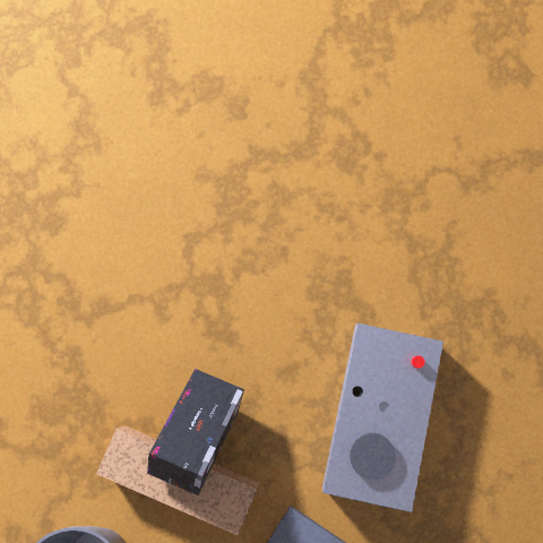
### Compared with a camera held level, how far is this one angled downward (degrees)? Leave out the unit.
81

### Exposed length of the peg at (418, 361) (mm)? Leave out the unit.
9

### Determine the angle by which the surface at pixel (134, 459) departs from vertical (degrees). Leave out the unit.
90

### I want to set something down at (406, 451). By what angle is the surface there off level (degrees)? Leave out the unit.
0

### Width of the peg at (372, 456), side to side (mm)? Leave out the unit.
36

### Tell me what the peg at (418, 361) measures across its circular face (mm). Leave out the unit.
10

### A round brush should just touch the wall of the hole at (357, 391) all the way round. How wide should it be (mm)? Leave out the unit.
9

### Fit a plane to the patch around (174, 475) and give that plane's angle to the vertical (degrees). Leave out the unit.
33

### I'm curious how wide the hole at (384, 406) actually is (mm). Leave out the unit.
8

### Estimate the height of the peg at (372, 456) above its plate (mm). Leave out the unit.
7

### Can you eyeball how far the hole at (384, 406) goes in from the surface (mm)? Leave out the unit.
4

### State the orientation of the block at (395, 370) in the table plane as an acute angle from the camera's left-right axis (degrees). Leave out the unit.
78

